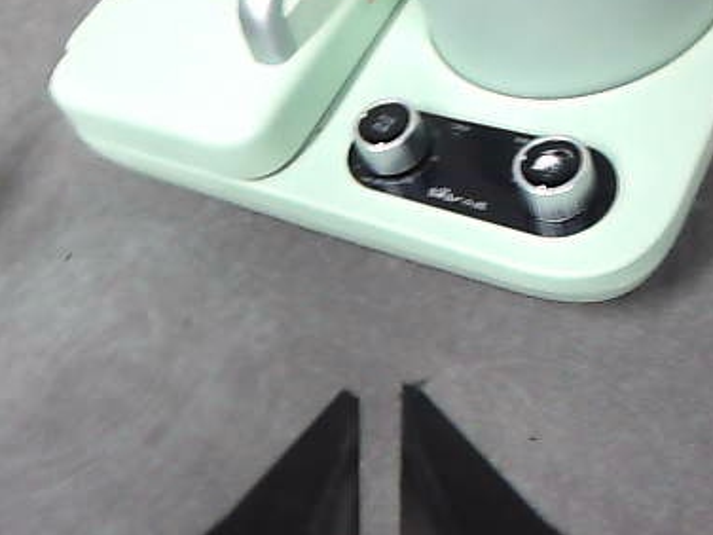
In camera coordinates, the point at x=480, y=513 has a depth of 8.7 cm.
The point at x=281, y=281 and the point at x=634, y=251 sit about 19.6 cm from each other.
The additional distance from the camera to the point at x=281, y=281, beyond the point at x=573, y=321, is 6.8 cm.
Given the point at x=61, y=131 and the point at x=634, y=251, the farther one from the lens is the point at x=61, y=131.
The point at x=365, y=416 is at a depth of 40.8 cm.
